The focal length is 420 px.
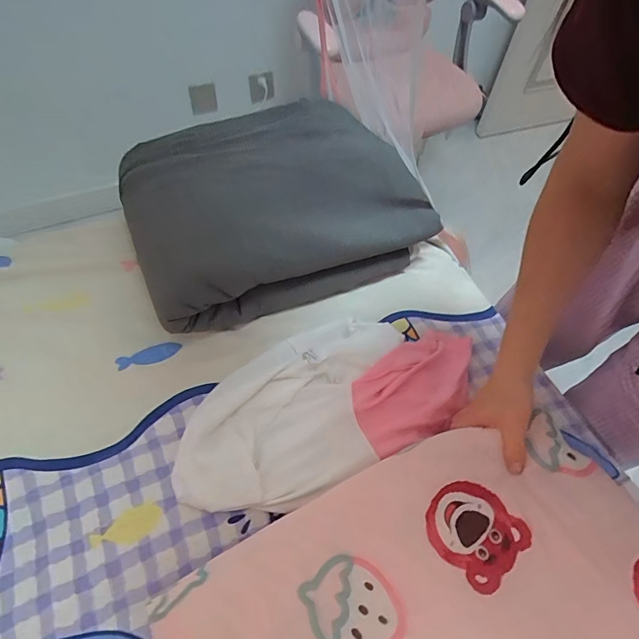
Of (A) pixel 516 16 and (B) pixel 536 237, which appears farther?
(A) pixel 516 16

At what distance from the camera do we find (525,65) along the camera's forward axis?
1.668m

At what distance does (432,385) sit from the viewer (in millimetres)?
578

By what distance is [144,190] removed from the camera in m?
0.651

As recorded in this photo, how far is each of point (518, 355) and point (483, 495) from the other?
0.517 ft

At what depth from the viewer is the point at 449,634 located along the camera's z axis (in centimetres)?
39.0

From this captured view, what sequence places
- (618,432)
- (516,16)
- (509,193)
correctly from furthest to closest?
(509,193)
(516,16)
(618,432)

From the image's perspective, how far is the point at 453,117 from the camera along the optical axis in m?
1.308

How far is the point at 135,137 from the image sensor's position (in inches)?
54.35

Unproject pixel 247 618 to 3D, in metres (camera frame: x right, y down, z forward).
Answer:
(-0.068, 0.282, 0.394)

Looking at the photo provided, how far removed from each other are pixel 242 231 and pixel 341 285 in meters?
0.182

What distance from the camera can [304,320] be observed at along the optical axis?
0.688 meters

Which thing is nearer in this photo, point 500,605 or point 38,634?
point 500,605

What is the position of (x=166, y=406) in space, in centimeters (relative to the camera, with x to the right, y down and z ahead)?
(-21.3, 12.1, 58.0)

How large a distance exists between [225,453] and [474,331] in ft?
1.389

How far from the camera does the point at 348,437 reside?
1.799 ft

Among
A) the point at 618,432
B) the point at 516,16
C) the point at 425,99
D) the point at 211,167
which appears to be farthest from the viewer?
the point at 425,99

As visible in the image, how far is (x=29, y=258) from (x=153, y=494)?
1.449 ft

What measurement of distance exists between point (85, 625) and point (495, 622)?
0.427 m

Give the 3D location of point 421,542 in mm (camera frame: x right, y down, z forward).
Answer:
(106, 231, 432)

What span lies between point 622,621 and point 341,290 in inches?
20.09

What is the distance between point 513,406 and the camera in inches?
18.25

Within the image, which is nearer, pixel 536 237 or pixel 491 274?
pixel 536 237
